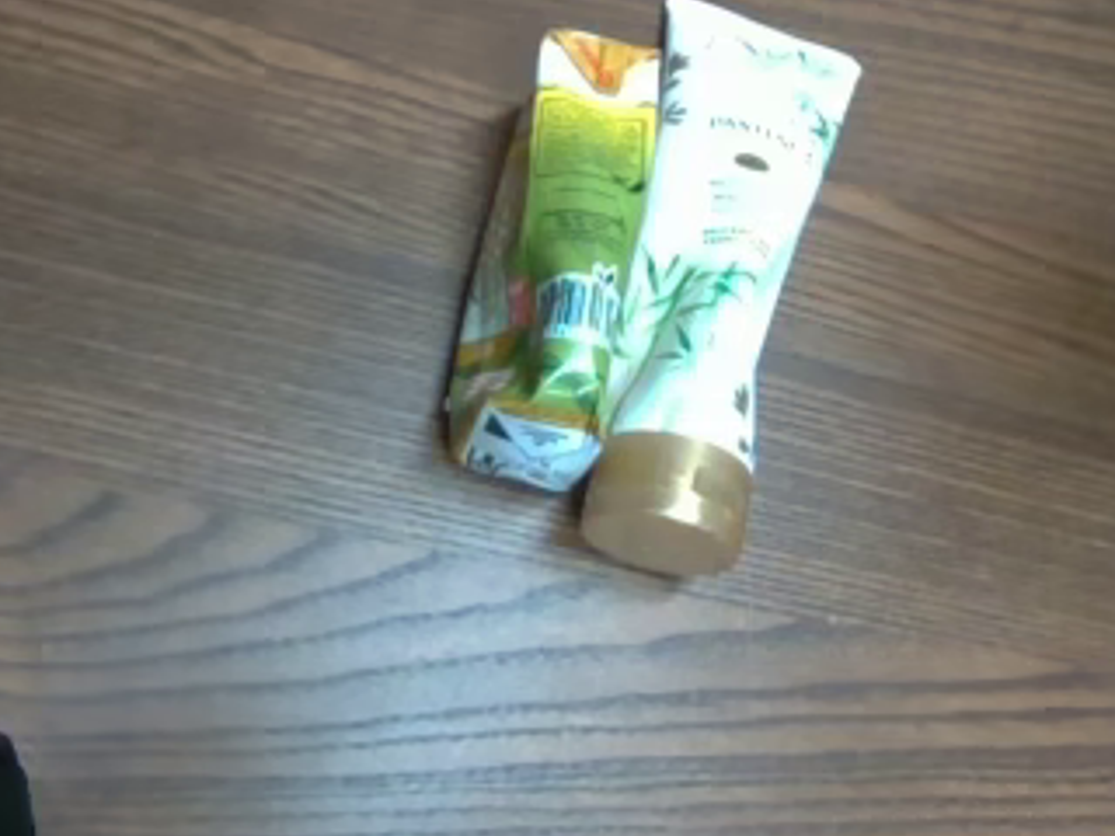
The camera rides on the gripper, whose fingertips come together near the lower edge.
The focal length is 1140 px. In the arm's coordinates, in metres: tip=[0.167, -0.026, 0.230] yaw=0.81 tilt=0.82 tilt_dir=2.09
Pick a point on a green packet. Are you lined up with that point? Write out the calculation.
Green packet: at (548, 357)
Going straight down, the gripper lands at: (345, 778)
Offset right in the picture ≈ 0.040 m
Offset up in the picture ≈ 0.109 m
Picture right, in the arm's axes = (cos(yaw), sin(yaw)) = (cos(0.81), sin(0.81)) = (0.689, 0.724)
Picture up, in the arm's axes = (-sin(yaw), cos(yaw)) = (-0.724, 0.689)
Move = offset right × picture right + offset up × picture up = 0.040 × (0.689, 0.724) + 0.109 × (-0.724, 0.689) = (-0.051, 0.104) m
New position = tip + move = (0.167, -0.026) + (-0.051, 0.104) = (0.116, 0.078) m
Length of the move = √((-0.051)² + 0.104²) = 0.116 m
Lined up (within 0.02 m)? 0.116 ≥ 0.02, so no
